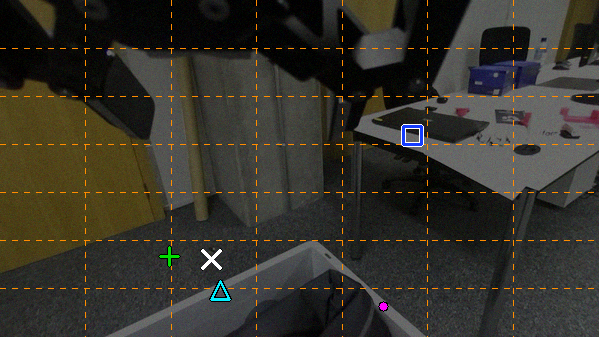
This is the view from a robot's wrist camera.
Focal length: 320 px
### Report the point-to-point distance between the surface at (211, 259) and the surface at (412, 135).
121 cm

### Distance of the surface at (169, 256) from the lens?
176 cm

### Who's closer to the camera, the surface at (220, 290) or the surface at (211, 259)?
the surface at (220, 290)

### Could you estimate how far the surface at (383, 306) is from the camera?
48 cm

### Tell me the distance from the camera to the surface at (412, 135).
119 cm

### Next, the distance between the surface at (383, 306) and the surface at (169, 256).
156 cm

